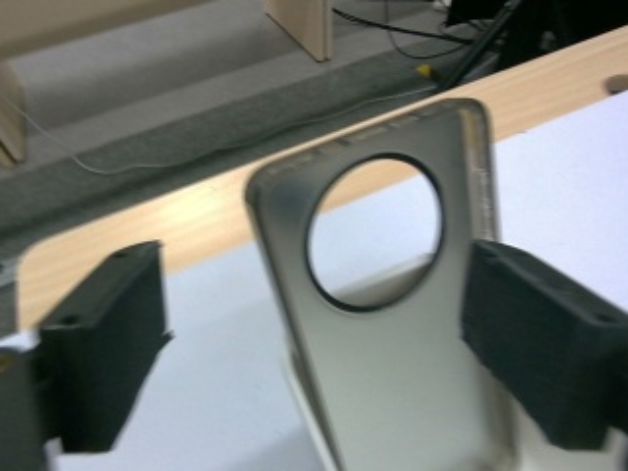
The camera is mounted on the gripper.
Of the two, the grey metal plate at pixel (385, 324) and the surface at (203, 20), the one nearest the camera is the grey metal plate at pixel (385, 324).
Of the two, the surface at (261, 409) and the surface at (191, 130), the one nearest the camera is the surface at (261, 409).
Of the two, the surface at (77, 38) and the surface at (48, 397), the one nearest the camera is the surface at (48, 397).
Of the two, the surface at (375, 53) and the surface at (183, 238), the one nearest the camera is the surface at (183, 238).
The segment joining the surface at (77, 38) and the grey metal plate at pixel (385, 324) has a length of 149 cm.
